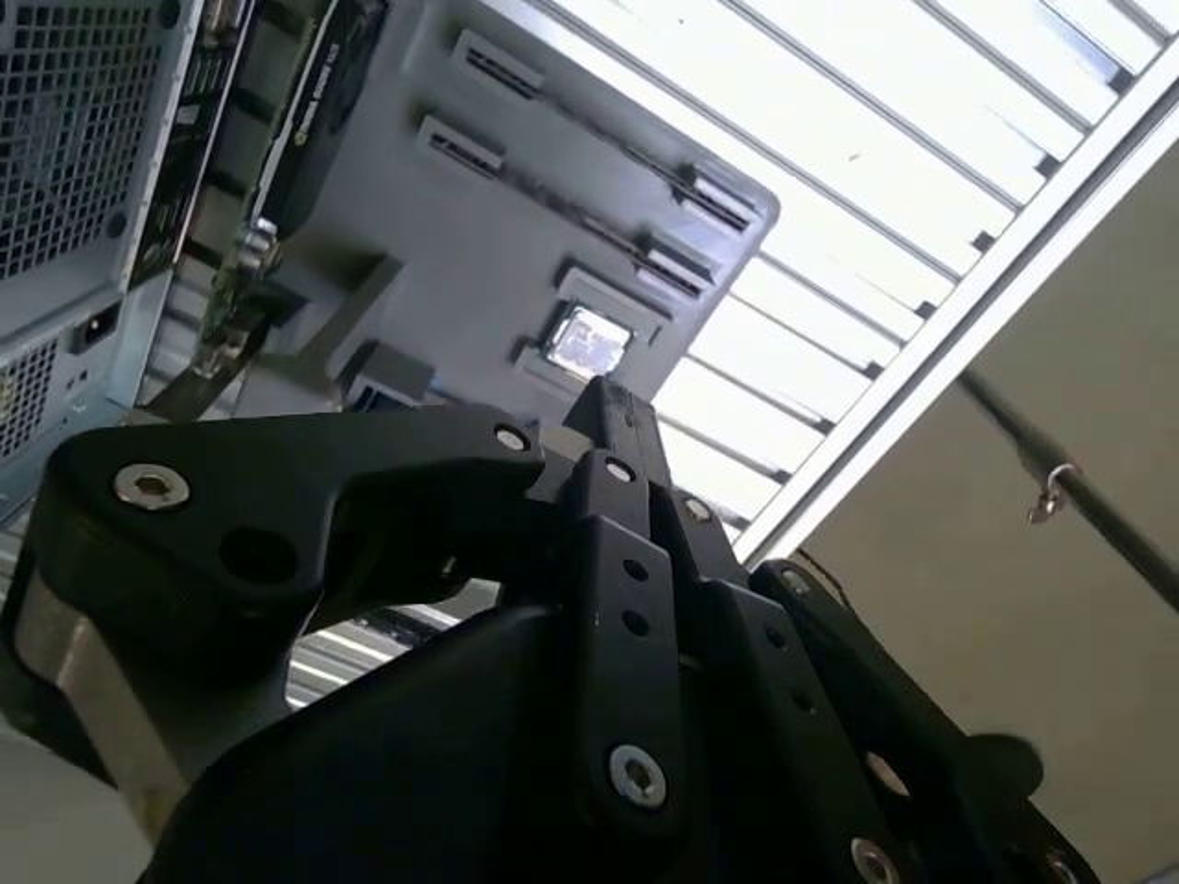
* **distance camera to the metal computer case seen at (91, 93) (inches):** 8.8
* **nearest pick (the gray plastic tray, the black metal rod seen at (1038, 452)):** gray plastic tray
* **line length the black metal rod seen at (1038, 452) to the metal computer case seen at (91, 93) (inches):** 23.1
